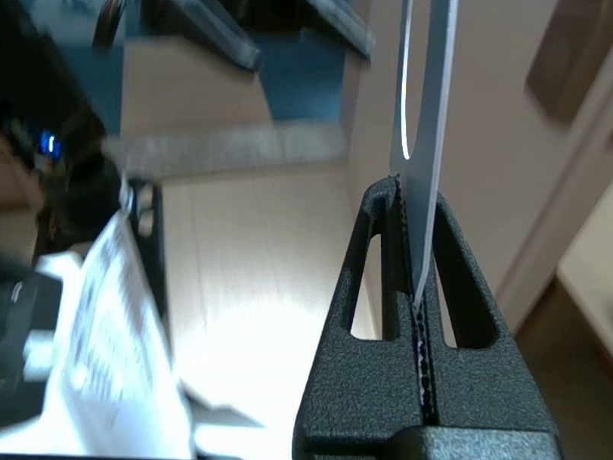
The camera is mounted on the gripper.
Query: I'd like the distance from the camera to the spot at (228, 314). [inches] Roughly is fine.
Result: 50 inches
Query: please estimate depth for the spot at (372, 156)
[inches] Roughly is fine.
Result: 47 inches
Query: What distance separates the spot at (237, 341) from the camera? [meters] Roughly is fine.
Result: 1.21 meters
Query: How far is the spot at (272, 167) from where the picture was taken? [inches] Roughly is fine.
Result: 63 inches
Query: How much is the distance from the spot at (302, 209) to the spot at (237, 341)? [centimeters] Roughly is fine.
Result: 45 centimeters
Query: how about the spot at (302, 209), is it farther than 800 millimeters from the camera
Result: yep
